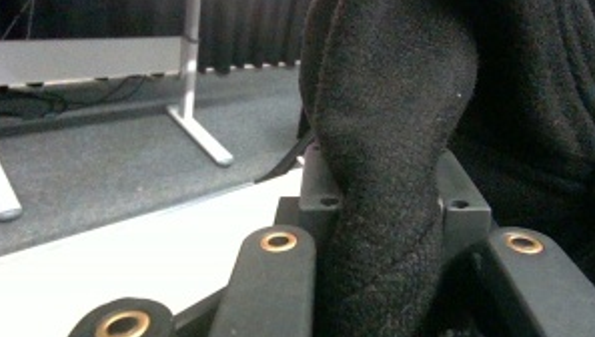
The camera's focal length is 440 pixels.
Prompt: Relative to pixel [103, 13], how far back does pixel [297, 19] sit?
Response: 0.78 m

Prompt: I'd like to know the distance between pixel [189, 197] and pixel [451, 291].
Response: 1.57 m

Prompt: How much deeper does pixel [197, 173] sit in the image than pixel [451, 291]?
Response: 1.64 m

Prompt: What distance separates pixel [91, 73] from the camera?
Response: 1.67 m

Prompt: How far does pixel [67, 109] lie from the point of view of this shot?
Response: 1.95 m

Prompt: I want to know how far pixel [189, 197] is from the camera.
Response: 1.59 m

